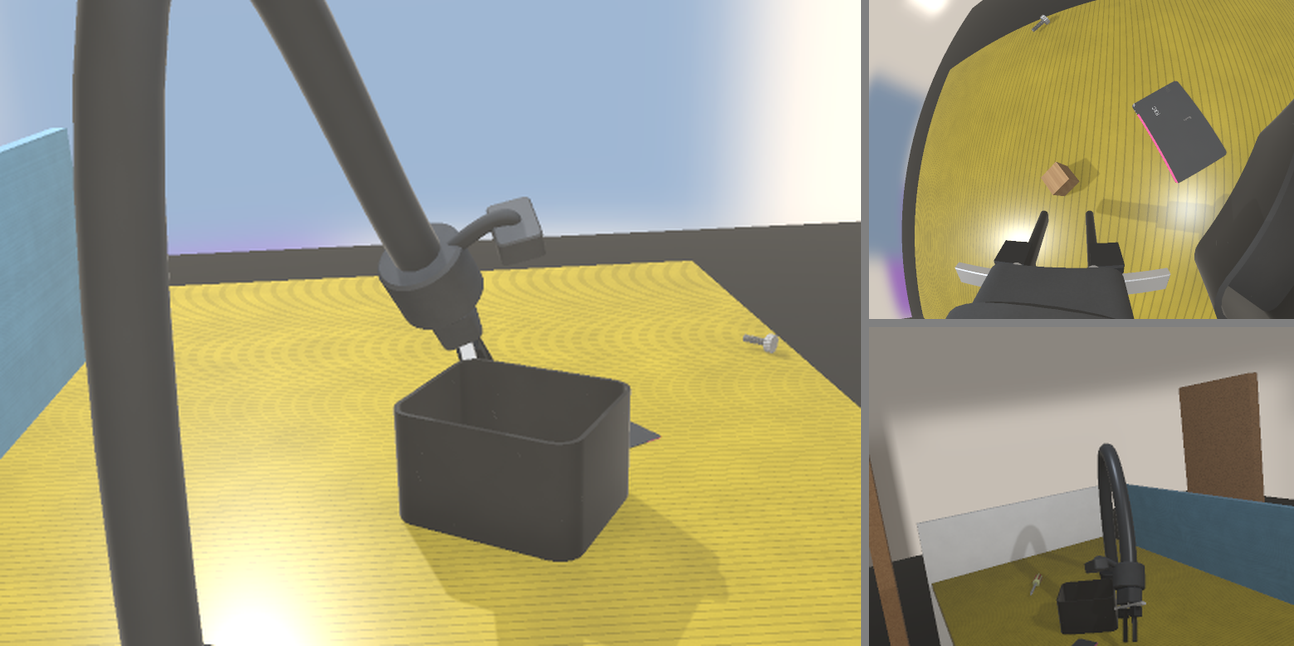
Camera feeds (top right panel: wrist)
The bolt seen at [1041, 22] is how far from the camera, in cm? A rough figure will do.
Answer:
27 cm
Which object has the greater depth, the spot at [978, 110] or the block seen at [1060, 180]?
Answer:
The spot at [978, 110]
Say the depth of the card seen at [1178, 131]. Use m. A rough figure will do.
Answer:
0.16 m
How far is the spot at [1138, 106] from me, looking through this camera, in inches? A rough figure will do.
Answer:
7 in
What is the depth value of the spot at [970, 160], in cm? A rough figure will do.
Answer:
28 cm
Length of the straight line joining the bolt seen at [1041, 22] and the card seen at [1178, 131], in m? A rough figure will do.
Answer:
0.28 m
